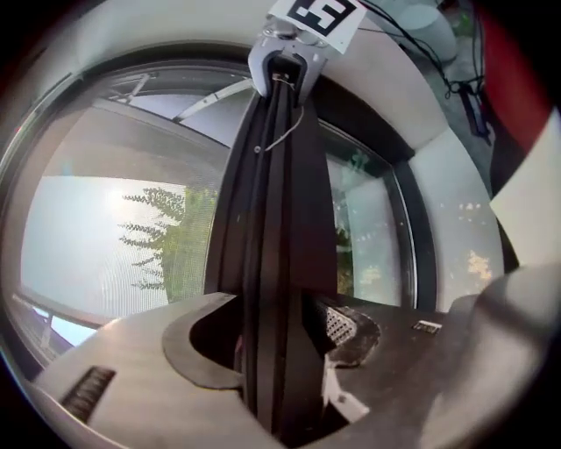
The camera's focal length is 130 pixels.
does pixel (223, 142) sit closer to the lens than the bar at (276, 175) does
no
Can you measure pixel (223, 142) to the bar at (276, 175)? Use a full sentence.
Pixel (223, 142) and the bar at (276, 175) are 51.1 centimeters apart.
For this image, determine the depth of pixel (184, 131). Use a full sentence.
The range from the camera to pixel (184, 131) is 36.8 centimeters.
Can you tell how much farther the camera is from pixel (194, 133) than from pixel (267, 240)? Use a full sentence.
Along the optical axis, pixel (194, 133) is offset behind pixel (267, 240) by 28.8 centimeters.
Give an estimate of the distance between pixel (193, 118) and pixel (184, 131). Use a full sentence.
The straight-line distance between pixel (193, 118) and pixel (184, 131) is 5.6 centimeters.
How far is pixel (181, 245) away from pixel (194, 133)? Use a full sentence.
The distance from pixel (181, 245) to pixel (194, 133) is 41.0 centimeters.
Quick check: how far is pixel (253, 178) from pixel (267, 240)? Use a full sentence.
Pixel (253, 178) and pixel (267, 240) sit about 5.6 centimeters from each other.
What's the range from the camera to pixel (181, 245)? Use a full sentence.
Pixel (181, 245) is at a depth of 35.6 centimeters.
